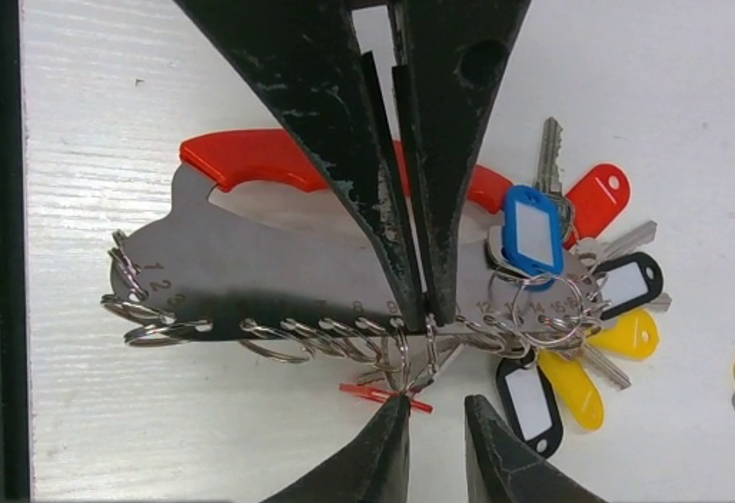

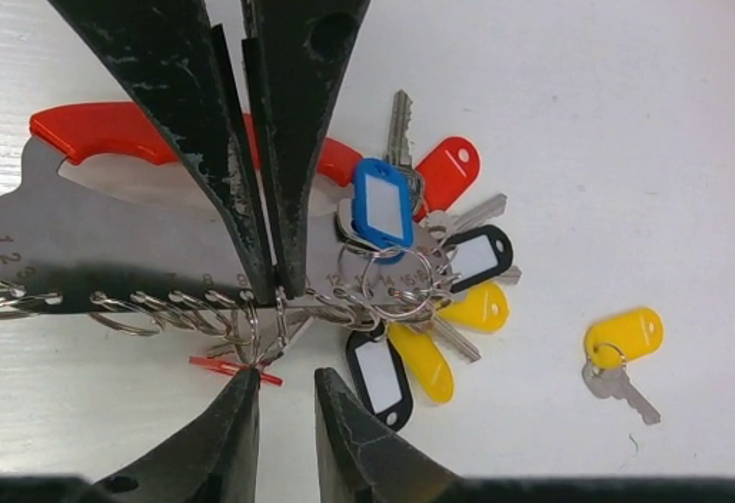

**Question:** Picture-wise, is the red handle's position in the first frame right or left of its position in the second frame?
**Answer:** right

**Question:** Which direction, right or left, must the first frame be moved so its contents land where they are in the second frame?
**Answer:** left

